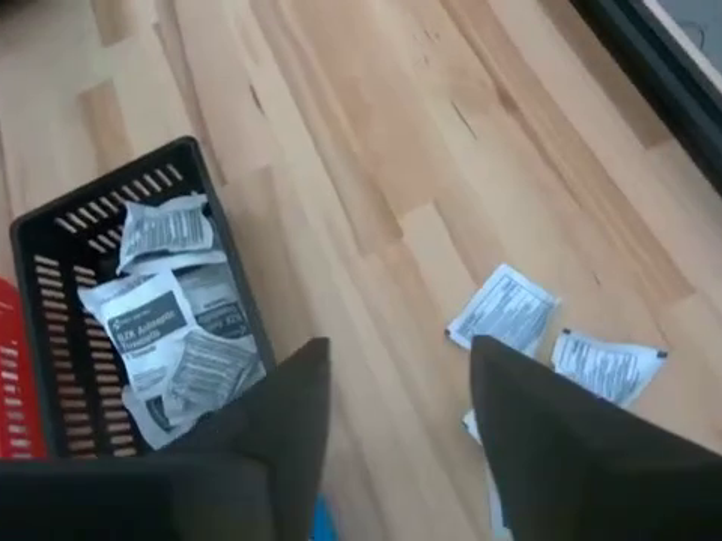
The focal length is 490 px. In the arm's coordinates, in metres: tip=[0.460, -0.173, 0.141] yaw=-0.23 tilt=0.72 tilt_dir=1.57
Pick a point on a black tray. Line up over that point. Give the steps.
Black tray: pixel (130, 344)
Going straight down, the gripper lands at: (437, 404)
Gap right in the image ≈ -0.149 m
Gap up in the image ≈ 0.028 m
Image right, in the arm's axes = (cos(yaw), sin(yaw)) = (cos(-0.23), sin(-0.23)) = (0.974, -0.228)
Image up, in the arm's axes = (-sin(yaw), cos(yaw)) = (0.228, 0.974)
Move = gap right * image right + gap up * image up = -0.149 * (0.974, -0.228) + 0.028 * (0.228, 0.974) = (-0.139, 0.061) m
Target = tip + move = (0.460, -0.173) + (-0.139, 0.061) = (0.321, -0.112) m
Distance to move = sqrt((-0.139)^2 + 0.061^2) = 0.152 m
Lined up already (within 0.02 m)? 0.152 >= 0.02, so no
